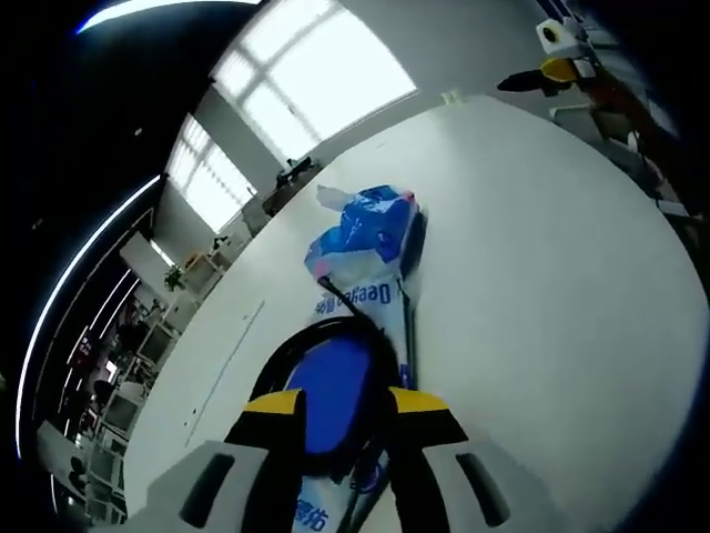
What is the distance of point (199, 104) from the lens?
205.9 centimetres

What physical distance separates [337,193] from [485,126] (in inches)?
19.38

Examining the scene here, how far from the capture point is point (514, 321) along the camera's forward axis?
135 mm

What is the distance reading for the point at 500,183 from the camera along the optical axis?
9.82 inches

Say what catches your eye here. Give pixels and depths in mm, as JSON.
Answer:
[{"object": "soft tissue pack", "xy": [367, 239], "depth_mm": 228}]

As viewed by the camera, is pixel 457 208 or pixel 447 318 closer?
pixel 447 318

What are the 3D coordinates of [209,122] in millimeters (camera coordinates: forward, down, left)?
(2267, -2173, 1990)

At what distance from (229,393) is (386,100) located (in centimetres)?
237.0

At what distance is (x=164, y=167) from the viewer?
2.974 metres

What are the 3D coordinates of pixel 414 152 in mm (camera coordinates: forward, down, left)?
(567, -349, -171)

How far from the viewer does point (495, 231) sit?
203 millimetres

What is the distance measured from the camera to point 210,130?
235.5 cm

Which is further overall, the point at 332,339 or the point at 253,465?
the point at 332,339

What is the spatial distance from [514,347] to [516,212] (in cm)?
15.5

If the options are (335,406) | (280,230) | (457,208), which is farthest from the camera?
(280,230)

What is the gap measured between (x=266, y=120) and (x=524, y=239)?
2926mm

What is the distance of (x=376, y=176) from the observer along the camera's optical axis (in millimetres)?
581

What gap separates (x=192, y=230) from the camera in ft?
13.127
